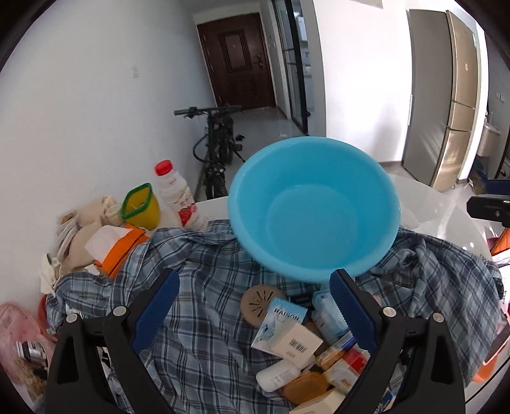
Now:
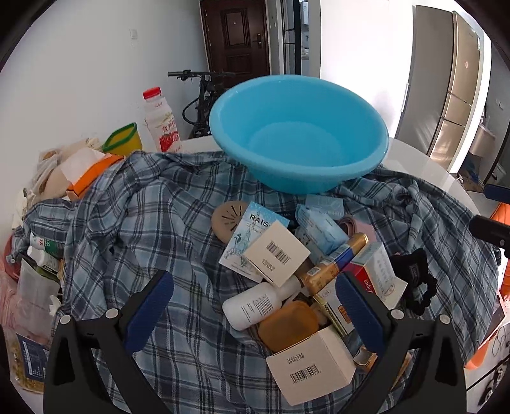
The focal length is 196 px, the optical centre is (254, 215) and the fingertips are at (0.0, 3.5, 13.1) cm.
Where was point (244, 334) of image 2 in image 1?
[273, 394]
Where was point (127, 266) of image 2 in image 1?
[171, 345]
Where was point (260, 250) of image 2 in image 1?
[285, 345]
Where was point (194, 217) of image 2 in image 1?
[225, 304]
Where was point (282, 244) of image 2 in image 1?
[301, 340]
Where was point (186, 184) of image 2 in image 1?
[212, 266]
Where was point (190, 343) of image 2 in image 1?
[232, 403]
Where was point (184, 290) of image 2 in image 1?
[224, 364]
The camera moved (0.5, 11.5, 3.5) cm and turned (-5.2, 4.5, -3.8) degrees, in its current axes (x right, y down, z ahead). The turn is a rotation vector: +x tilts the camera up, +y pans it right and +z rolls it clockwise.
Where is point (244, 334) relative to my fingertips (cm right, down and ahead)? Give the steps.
Same point in image 1: (273, 394)
Lens distortion: too large to triangulate
Estimated depth ≈ 18.5 cm
Right of the camera ≈ -1.1 cm
Down from the camera ≈ 13.0 cm
From the fingertips = (right, down, depth) - fingertips = (-1.1, 13.0, 18.5) - (0.0, 3.5, 13.1) = (-1.1, 9.5, 5.4) cm
Is that point where the fingertips would close? no
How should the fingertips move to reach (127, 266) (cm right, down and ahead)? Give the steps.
Same point in image 1: (171, 345)
Lens distortion: too large to triangulate
Estimated depth ≈ 22.8 cm
Right of the camera ≈ -17.9 cm
Down from the camera ≈ 7.3 cm
From the fingertips = (right, down, depth) - fingertips = (-17.9, 7.3, 22.8) - (0.0, 3.5, 13.1) = (-17.9, 3.8, 9.7) cm
Is that point where the fingertips would close? no
